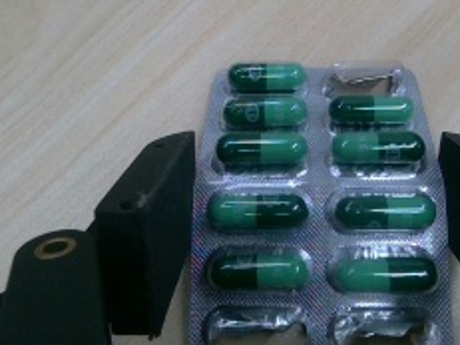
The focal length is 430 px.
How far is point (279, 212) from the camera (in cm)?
10.1
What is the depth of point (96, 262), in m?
0.062
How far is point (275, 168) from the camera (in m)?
0.110
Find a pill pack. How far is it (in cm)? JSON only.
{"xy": [321, 254], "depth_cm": 10.1}
